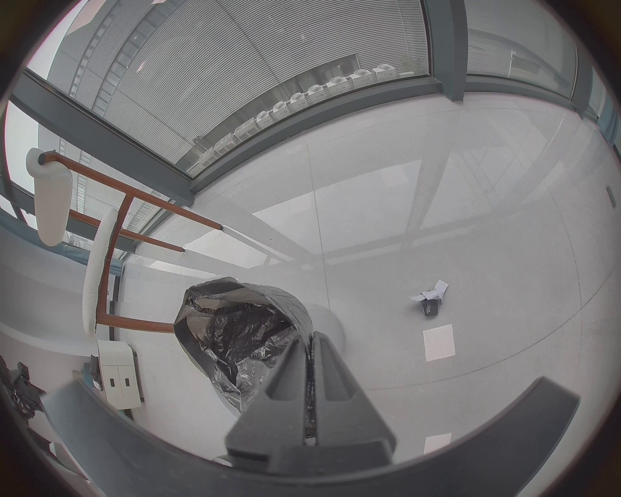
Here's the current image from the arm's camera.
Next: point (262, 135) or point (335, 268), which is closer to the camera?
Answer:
The nearer one is point (335, 268).
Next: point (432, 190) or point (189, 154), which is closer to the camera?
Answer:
The nearer one is point (432, 190).
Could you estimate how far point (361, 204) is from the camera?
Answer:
Close to 42.3 cm.
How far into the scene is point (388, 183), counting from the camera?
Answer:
Around 40.7 cm.
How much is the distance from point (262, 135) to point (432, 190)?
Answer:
Somewhere around 68.4 cm.
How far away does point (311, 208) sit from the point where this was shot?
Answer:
47.6 cm or so.
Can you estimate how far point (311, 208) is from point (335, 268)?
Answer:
It's about 18.6 cm.
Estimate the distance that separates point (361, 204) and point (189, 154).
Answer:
Around 82.9 cm, point to point.
